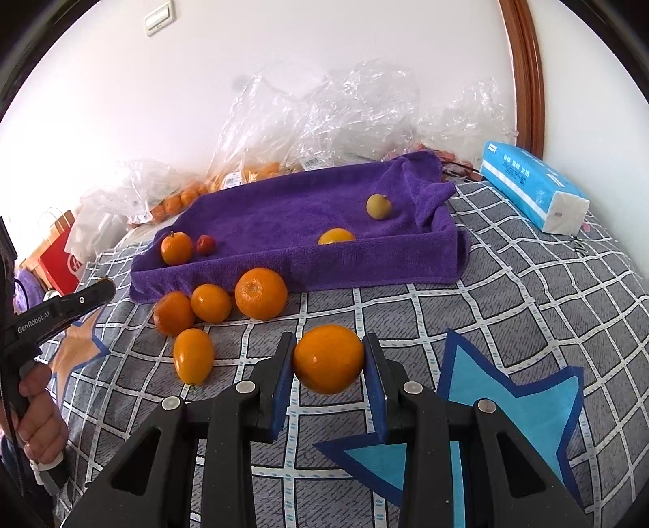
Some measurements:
depth of the point at [354, 165]
Report lengths in m.
0.336
Tell me which of the orange fruit at pixel [329, 359] and the yellowish fruit at pixel [379, 206] sits nearer to the lens.
orange fruit
Which is at a greater distance from the camera, the purple towel tray at pixel [283, 210] or the checked cloth at pixel [528, 293]?
purple towel tray
Which one's nearer, the point at [319, 348] or the point at [153, 120]?
point at [319, 348]
I'd like the distance from the camera to the point at [327, 393]. Report lengths in m.
0.099
Work out how much farther the point at [205, 294] lies from the camera than the point at [298, 351] does. Report lengths in m.
0.085
Q: distance between the orange fruit at pixel [329, 359] and the checked cloth at pixel [528, 293]? Report lengths in m.
0.151
